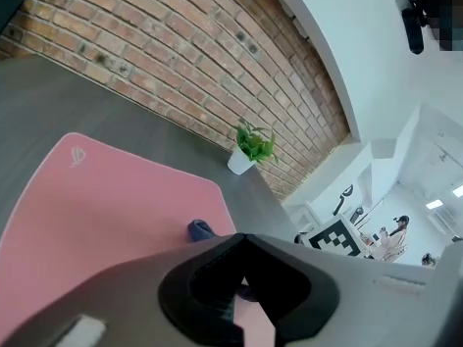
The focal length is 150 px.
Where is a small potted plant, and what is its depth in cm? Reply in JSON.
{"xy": [253, 148], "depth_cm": 59.8}
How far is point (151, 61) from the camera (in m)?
0.411
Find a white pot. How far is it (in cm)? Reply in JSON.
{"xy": [239, 164], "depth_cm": 59.0}
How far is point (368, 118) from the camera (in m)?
0.873
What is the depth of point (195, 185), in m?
0.377
